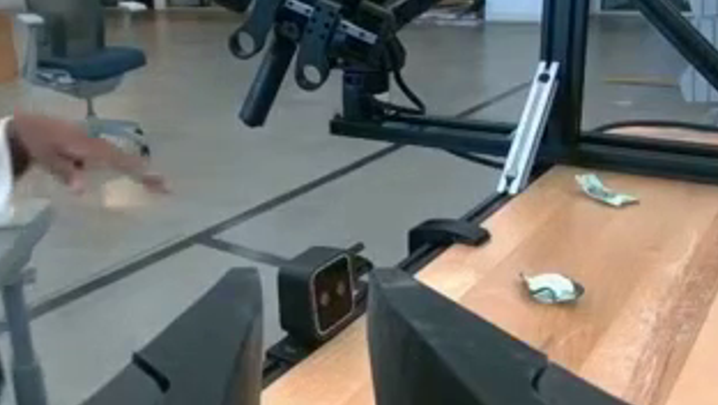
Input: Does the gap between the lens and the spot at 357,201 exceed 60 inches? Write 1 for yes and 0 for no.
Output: 1
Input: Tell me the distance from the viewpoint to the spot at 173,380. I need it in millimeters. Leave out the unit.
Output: 69
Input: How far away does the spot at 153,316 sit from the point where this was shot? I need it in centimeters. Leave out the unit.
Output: 229.9
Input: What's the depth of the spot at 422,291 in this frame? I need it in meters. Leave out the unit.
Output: 0.100
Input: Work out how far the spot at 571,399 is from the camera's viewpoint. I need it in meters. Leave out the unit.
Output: 0.072
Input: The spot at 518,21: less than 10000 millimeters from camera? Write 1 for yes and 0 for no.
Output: 1
